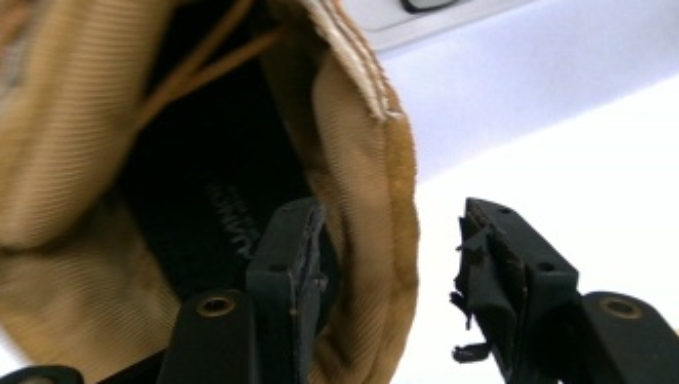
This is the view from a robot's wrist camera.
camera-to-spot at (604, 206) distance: 27.8 cm
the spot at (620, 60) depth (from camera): 27.8 cm
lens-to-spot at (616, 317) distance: 6.5 cm
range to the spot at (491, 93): 25.9 cm
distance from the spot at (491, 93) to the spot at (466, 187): 5.7 cm
